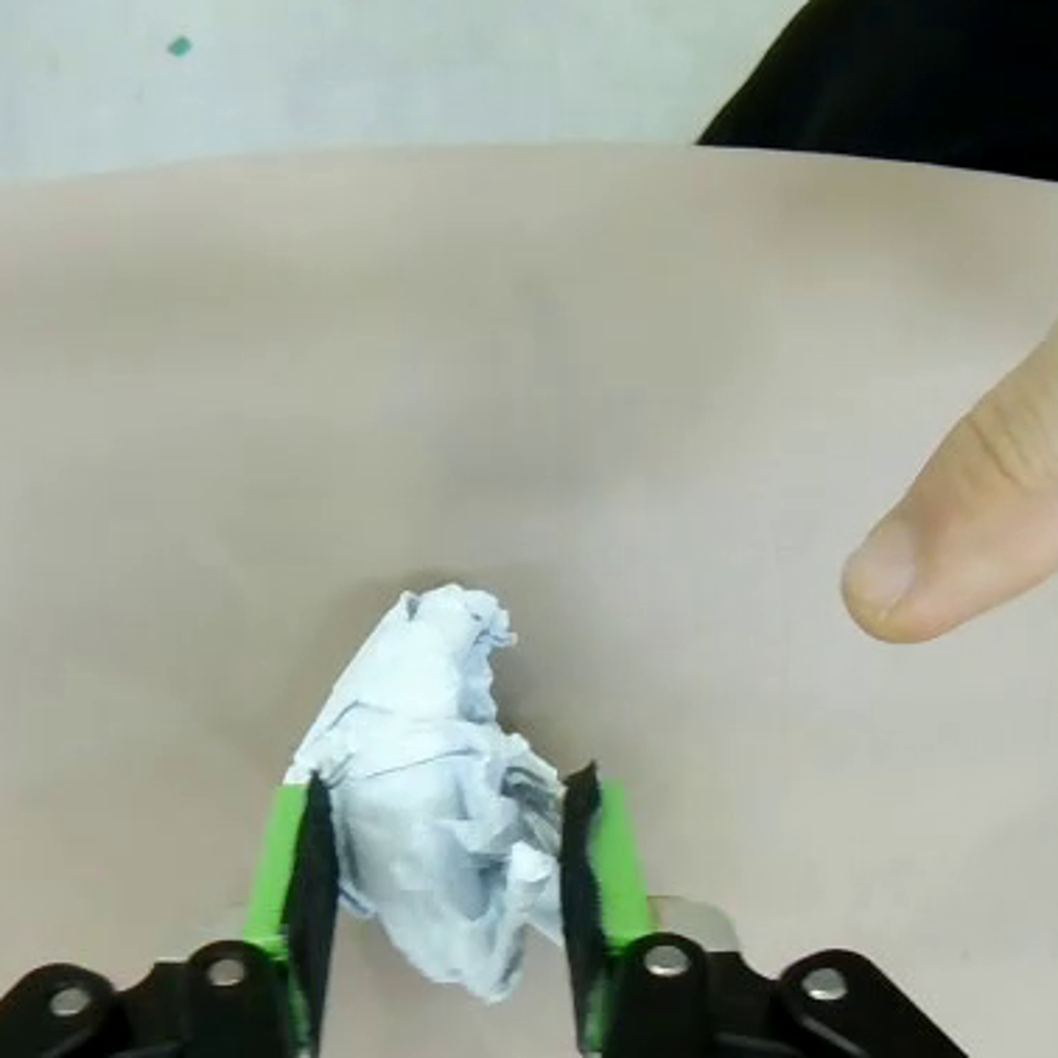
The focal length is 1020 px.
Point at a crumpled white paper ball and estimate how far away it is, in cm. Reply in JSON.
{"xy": [432, 785], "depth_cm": 14.5}
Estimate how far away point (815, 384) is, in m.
0.167
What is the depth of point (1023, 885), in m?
0.178
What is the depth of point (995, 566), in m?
0.088
